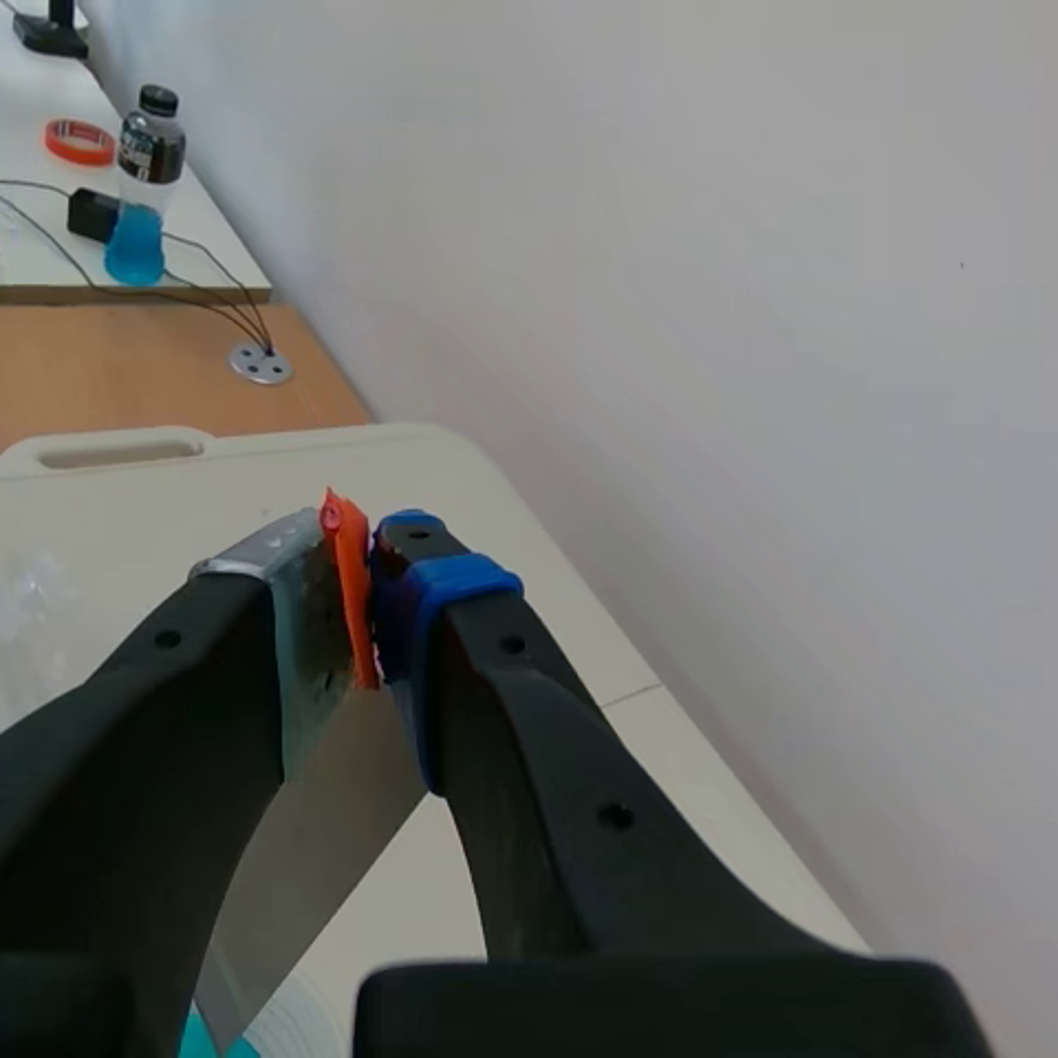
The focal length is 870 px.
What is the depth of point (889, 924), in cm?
62.3
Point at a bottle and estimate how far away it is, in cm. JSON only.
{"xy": [155, 142], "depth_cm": 90.6}
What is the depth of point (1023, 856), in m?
0.546
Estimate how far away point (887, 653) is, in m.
0.594
